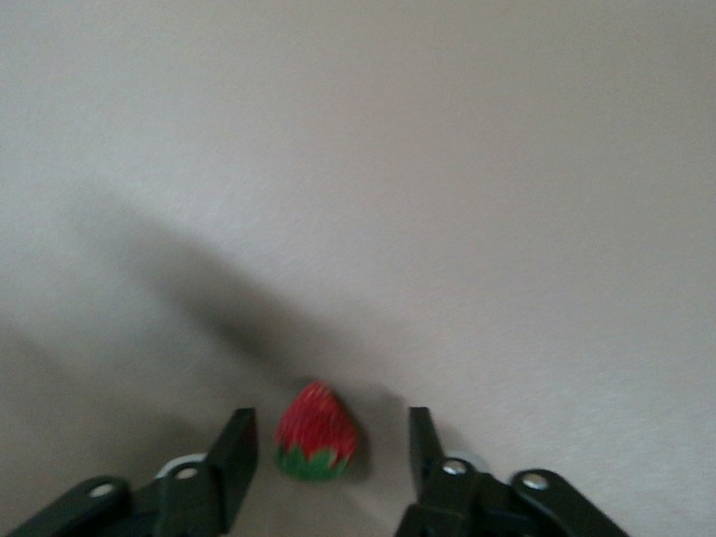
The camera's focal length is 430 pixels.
**Question:** What's the camera's distance to the spot at pixel (x=540, y=309)?
**Answer:** Roughly 184mm

**Question:** In this image, which is closer: the spot at pixel (x=462, y=158) or the spot at pixel (x=377, y=515)?
**Answer:** The spot at pixel (x=377, y=515)

**Question:** Which is further into the scene, the spot at pixel (x=320, y=502) or the spot at pixel (x=48, y=270)?
**Answer:** The spot at pixel (x=48, y=270)

**Question:** Compute the depth of the spot at pixel (x=257, y=399) in camera coordinates.
**Answer:** Roughly 188mm

**Question:** What's the camera's distance to the spot at pixel (x=242, y=378)?
**Answer:** Roughly 191mm

**Question:** How far apart are the spot at pixel (x=377, y=515) and the spot at pixel (x=48, y=270) in real space, point to point?
**Answer:** Roughly 195mm

**Question:** How far do you reckon the spot at pixel (x=540, y=309) is from the spot at pixel (x=242, y=378)?
**Answer:** Roughly 133mm

